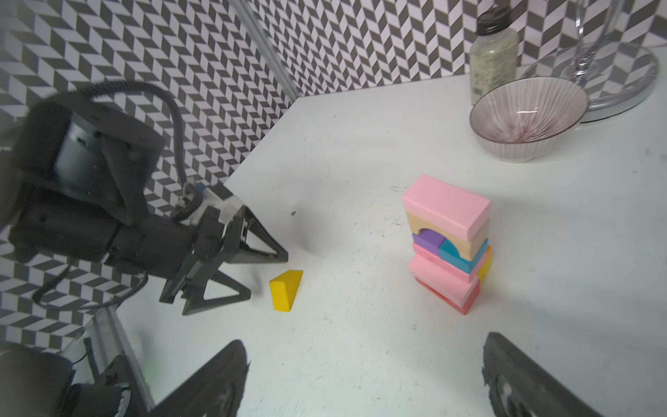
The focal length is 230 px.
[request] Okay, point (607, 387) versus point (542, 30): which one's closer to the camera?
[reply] Point (607, 387).
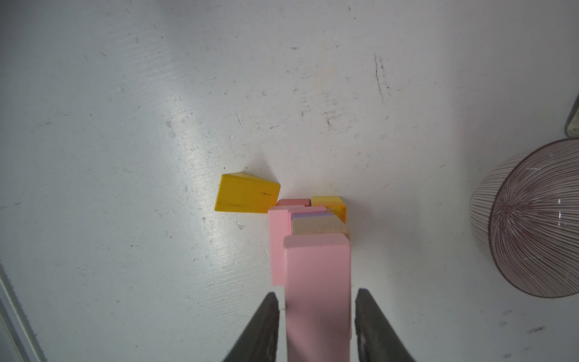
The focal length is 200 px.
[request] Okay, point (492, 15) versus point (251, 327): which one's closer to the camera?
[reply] Point (251, 327).
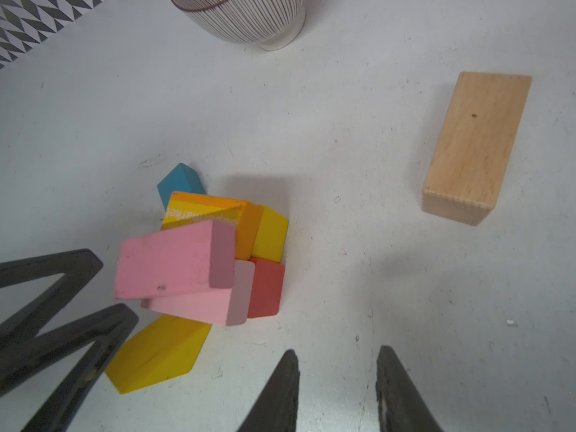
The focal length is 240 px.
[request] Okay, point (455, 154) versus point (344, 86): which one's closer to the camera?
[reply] Point (455, 154).
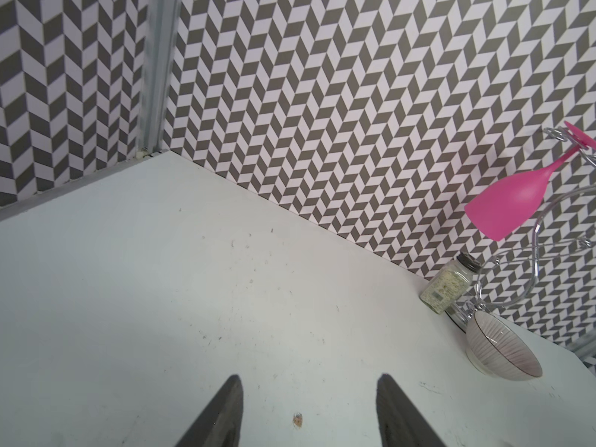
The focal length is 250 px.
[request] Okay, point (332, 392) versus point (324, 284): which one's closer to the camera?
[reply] Point (332, 392).
